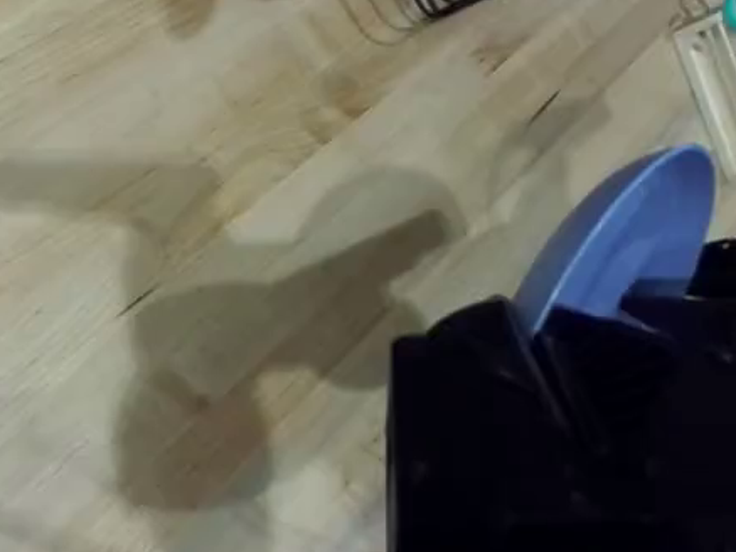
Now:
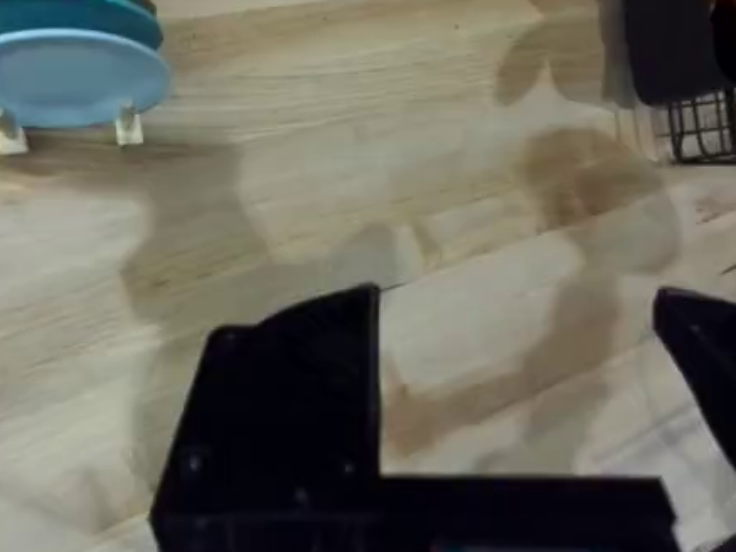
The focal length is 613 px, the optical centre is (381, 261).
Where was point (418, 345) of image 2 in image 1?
[199, 348]
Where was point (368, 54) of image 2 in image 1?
out of view
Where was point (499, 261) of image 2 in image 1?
[260, 216]
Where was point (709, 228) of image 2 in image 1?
[503, 74]
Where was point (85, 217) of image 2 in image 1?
out of view
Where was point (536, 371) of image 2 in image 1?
[355, 311]
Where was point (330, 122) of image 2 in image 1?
out of view
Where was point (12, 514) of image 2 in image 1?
out of view
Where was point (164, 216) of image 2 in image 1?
out of view
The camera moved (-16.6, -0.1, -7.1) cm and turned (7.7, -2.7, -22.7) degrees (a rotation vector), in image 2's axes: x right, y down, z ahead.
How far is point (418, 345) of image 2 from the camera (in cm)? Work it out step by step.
Match in image 1: (199, 348)
Lens distortion: small
Without the rotation = (199, 348) rotated by (-7.7, 2.7, 22.7) degrees = (190, 357)
Shift in x = 190 - 418 = -228 px
Pixels from centre = 190 - 381 = -191 px
Depth = (focal length * move right - pixels from centre * move ahead) / shift = (613 * (-16.6) - (-191) * (-7.1)) / (-228) = (-10175.8 - 1356.1) / (-228) = -11531.9 / (-228) = 50.6 cm
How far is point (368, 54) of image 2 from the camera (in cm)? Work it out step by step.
Match in image 1: out of view, so can't triangulate
Depth by eye ≈ 49.0 cm
